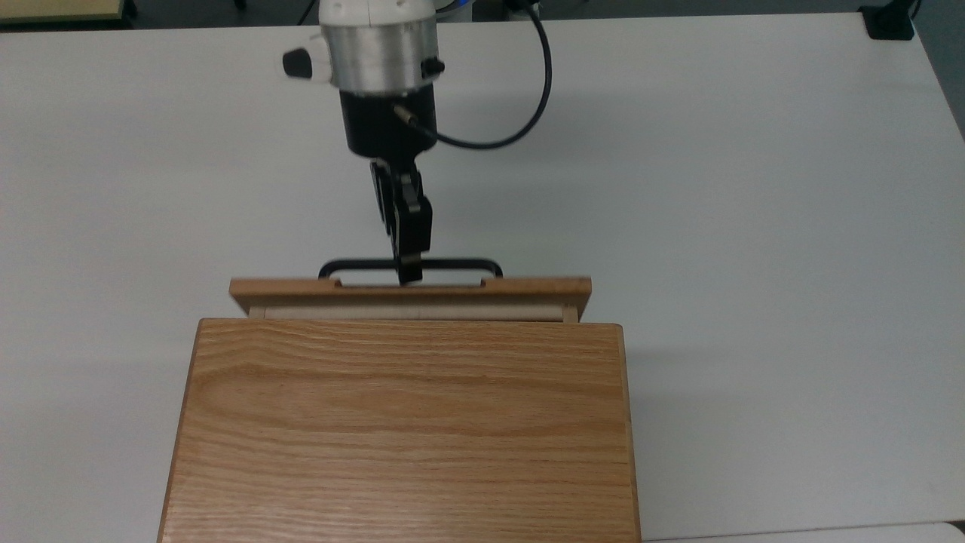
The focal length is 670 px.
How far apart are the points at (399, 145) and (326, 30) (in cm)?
9.8
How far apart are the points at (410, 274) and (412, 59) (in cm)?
18.8
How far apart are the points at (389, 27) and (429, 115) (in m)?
0.08
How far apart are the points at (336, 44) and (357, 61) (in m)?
0.02
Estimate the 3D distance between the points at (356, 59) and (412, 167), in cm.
9.2
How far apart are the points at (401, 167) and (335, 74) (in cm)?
8.5
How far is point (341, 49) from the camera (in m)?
0.49
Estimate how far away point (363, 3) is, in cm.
46.9
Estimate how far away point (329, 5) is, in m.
0.48
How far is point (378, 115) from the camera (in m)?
0.51
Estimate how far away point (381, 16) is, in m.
0.47
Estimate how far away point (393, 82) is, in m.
0.49
